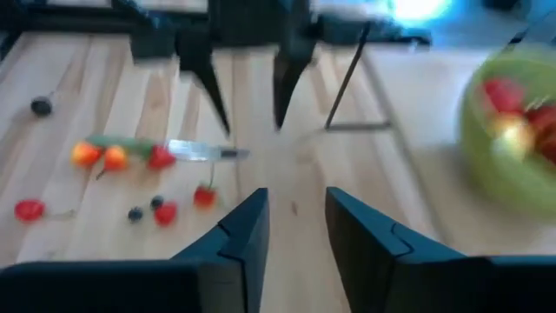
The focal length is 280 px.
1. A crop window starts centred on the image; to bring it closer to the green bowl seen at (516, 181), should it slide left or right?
Right
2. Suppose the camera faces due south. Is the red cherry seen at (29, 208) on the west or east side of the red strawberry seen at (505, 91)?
East
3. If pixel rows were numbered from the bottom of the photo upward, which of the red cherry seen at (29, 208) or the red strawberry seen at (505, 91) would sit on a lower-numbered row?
The red cherry
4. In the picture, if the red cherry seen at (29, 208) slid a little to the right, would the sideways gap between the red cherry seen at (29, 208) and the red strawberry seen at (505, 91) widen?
No
